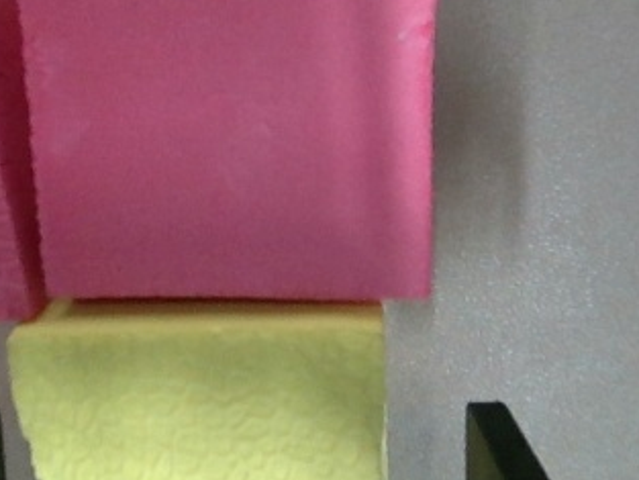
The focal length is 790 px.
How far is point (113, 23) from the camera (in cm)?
11.1
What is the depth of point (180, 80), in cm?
11.2
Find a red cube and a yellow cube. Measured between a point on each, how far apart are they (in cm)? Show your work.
Red cube: at (221, 113), depth ≈ 11.3 cm
Yellow cube: at (213, 464), depth ≈ 12.2 cm
Offset in the image plane ≈ 5.4 cm
Depth offset = 12.2 − 11.3 = 0.9 cm
Distance = √(offset in the image plane² + depth offset²) = √(5.4² + 0.9²) = 5.5 cm
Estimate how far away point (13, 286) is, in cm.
12.2
